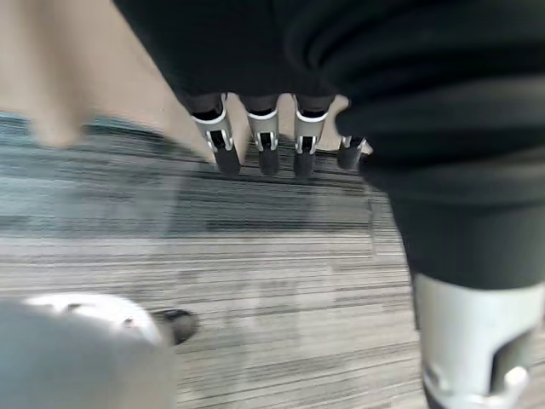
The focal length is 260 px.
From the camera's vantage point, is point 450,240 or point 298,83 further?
point 298,83

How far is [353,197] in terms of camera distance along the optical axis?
1.915ft

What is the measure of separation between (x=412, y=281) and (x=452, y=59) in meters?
0.052

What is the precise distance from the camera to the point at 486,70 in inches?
1.58

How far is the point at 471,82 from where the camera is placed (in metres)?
0.040

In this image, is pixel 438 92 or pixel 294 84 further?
pixel 294 84

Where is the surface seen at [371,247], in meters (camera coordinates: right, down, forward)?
(0.204, 0.077, 0.565)

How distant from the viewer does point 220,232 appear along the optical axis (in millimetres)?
476

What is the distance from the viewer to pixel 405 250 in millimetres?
65

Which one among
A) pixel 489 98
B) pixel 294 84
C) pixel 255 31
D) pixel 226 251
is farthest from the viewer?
pixel 226 251

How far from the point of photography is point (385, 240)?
1.902ft

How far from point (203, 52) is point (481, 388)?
113 mm

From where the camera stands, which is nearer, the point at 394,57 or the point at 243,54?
the point at 394,57

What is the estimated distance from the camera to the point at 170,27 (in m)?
0.063

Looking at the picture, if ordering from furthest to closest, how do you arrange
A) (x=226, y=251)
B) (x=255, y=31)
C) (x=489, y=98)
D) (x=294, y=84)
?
1. (x=226, y=251)
2. (x=294, y=84)
3. (x=255, y=31)
4. (x=489, y=98)

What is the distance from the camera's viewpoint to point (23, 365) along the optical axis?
0.120 m

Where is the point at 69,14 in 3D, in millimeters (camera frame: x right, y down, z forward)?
(-139, -131, 165)

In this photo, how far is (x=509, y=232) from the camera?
0.046 metres

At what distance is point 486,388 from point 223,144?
0.146 meters

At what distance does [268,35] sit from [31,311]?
184 mm

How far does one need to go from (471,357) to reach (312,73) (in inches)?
3.31

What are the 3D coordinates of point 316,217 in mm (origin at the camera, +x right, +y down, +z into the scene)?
(78, 11, 540)

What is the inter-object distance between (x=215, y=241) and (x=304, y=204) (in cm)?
19.8
